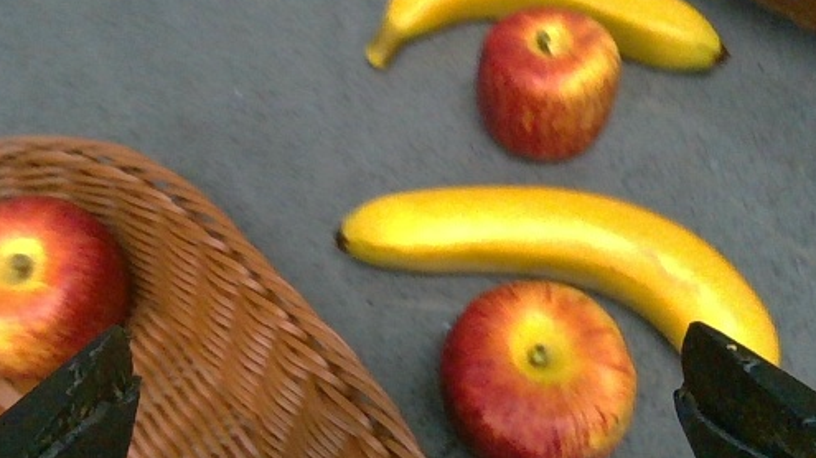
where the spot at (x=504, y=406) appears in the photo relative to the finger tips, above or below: Below.
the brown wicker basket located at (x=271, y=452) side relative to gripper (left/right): Left.
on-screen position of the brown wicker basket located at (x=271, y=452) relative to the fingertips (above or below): Below.
